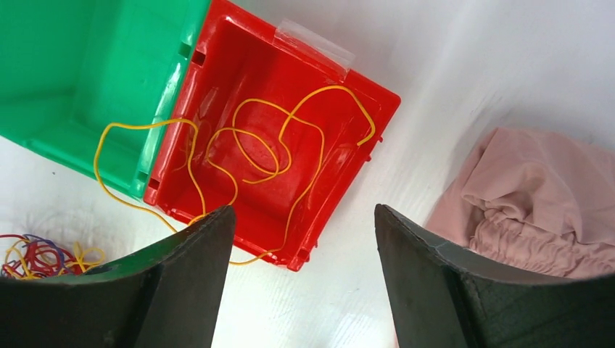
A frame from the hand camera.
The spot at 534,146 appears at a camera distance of 0.210 m.
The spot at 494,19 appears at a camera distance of 0.229 m.
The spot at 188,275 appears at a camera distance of 0.091 m.
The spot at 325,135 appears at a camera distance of 0.269 m.
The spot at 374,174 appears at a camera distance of 0.279 m.
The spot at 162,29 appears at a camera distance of 0.248 m.
